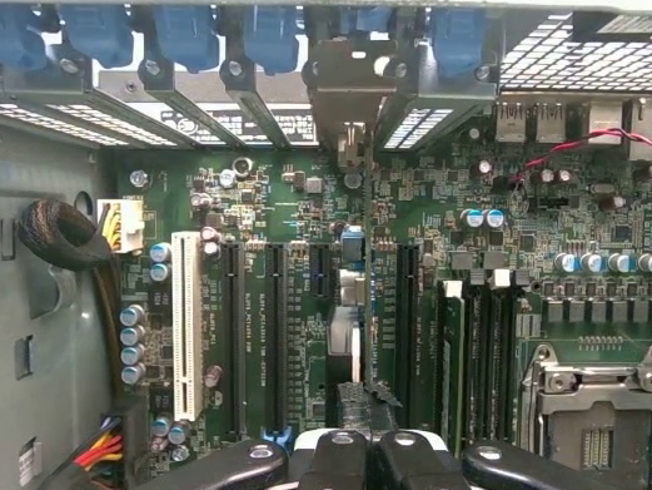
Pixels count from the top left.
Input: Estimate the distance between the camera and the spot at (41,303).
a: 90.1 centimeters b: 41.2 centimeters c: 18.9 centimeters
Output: c
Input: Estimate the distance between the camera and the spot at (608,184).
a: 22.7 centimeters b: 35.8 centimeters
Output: a
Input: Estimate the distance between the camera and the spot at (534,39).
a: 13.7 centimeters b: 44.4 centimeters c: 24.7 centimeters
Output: a
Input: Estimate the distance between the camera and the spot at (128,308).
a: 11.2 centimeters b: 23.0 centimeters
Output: b
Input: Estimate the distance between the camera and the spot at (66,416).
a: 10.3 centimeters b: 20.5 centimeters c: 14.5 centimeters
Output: b
